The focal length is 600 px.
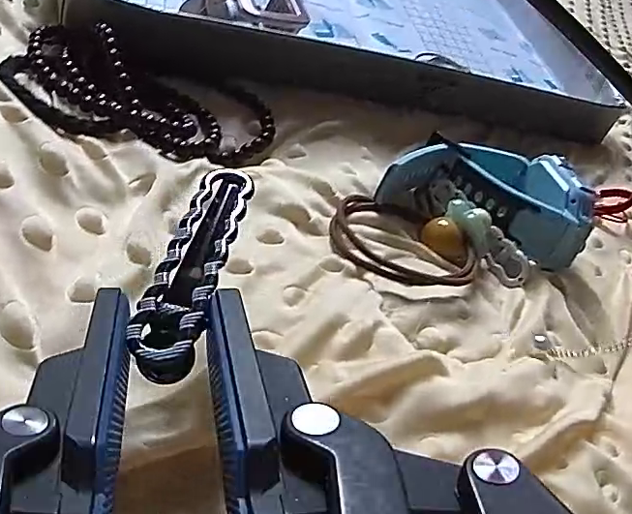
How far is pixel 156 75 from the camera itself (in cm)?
24.7

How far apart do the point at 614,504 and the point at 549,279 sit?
0.112 meters

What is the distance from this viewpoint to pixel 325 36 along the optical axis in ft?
1.058

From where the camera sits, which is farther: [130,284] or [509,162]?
[509,162]

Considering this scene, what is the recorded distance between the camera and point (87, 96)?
19.0 centimetres

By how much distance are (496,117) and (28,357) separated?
10.90 inches

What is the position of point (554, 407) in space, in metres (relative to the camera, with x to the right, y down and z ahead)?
(0.076, 0.048, 0.172)

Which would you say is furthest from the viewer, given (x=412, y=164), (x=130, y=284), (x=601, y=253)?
(x=601, y=253)

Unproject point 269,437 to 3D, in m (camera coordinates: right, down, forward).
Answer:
(-0.006, 0.026, 0.083)

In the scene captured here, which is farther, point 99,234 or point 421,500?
point 99,234

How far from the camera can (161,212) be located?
0.561 feet

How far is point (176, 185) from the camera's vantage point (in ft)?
0.603

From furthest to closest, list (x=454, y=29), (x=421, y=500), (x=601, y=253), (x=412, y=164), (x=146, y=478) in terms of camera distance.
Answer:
(x=454, y=29)
(x=601, y=253)
(x=412, y=164)
(x=146, y=478)
(x=421, y=500)

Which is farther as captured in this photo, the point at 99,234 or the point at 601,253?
the point at 601,253

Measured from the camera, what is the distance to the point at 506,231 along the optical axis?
24.2cm

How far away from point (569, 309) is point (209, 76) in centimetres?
18.6

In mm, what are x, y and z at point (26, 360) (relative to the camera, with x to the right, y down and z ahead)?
(-60, 24, 115)

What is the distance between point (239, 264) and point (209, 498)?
73mm

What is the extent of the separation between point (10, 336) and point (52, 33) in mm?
156

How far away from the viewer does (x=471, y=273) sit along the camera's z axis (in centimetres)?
20.9

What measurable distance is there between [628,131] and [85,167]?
38.3cm

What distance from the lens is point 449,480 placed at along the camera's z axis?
3.25 inches

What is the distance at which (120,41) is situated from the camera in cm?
23.3
